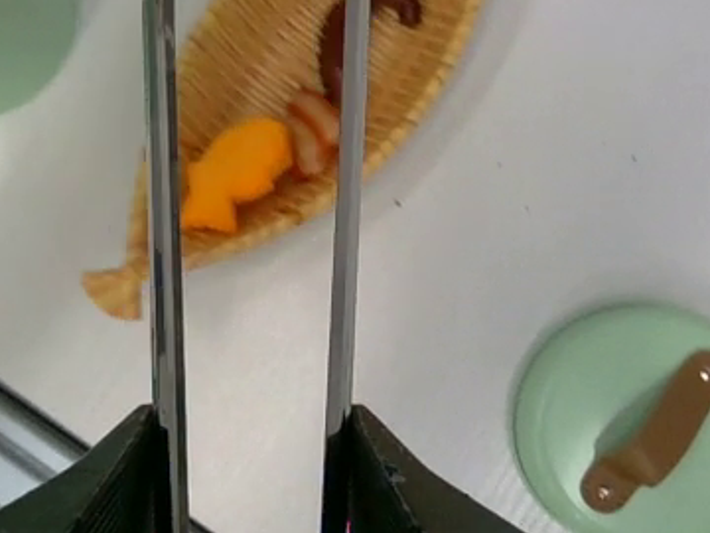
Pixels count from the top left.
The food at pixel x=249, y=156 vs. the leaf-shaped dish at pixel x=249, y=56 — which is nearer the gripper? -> the food
